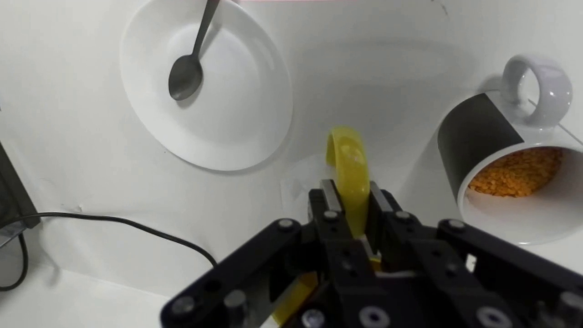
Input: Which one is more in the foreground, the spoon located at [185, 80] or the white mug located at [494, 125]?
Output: the white mug
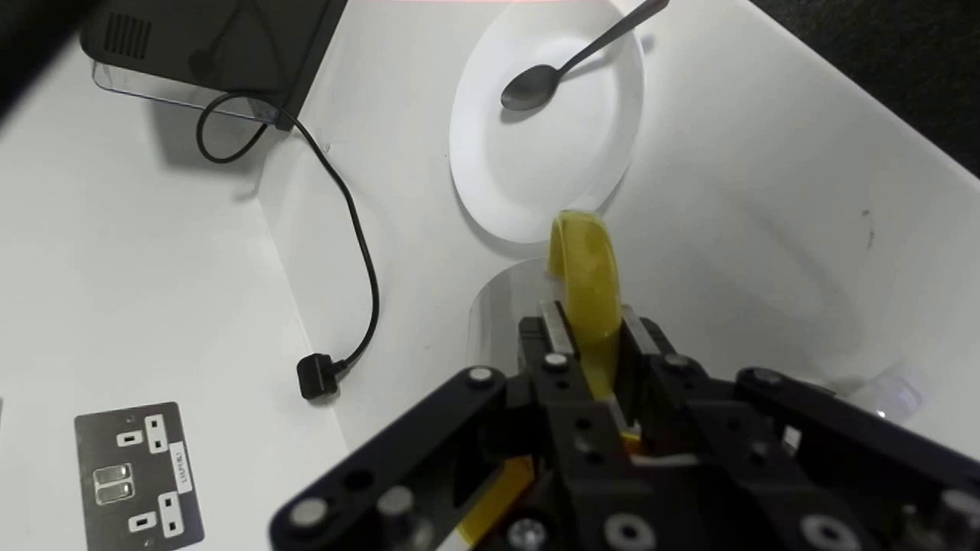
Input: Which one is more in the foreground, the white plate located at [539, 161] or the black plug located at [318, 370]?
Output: the white plate
